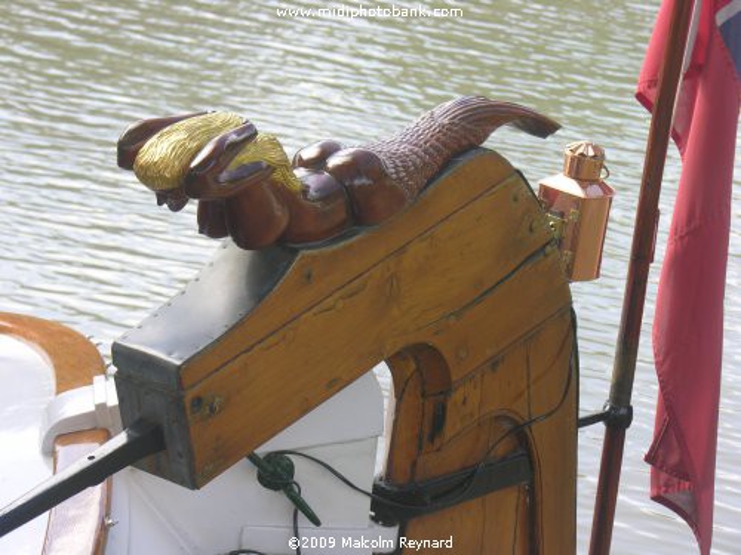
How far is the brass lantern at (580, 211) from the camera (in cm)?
533.5
